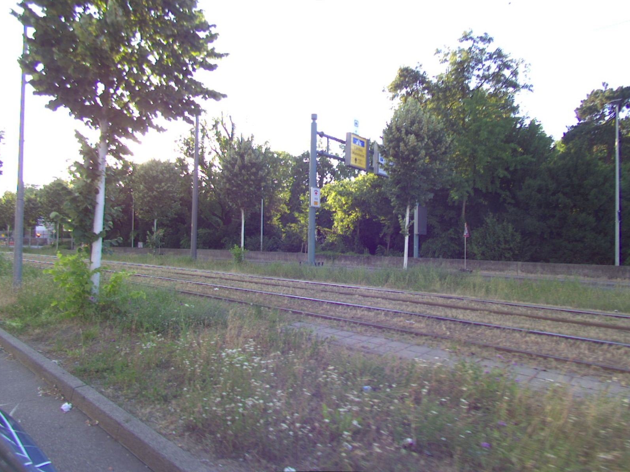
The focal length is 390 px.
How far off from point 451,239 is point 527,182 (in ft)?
20.7

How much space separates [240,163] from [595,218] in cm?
1932

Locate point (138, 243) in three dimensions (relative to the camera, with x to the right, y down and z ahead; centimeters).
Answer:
(-2444, 102, 5477)

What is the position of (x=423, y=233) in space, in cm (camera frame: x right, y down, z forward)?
(751, -15, 2691)

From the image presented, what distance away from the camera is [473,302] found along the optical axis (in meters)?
9.60

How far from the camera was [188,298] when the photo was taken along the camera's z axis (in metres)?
9.15

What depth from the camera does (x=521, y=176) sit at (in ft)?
87.3

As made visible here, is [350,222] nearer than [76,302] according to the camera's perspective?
No

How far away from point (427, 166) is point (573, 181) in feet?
42.3

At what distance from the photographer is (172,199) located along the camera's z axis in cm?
2900

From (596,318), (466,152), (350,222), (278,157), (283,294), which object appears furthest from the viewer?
(278,157)

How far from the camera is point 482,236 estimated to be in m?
24.9

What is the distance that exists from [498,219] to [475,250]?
521cm

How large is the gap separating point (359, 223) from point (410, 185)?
17956mm

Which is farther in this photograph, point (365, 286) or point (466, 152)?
point (466, 152)

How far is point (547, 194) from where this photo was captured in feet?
73.4

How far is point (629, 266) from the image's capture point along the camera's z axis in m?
20.5

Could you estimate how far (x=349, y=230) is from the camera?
1272 inches

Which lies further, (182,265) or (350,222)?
(350,222)

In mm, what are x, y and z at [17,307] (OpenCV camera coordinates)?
(-5074, 1190, 6820)

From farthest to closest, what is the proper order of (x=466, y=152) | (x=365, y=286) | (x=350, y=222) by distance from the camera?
(x=350, y=222) > (x=466, y=152) > (x=365, y=286)

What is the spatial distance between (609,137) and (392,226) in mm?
28723

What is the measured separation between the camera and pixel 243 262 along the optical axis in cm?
2095
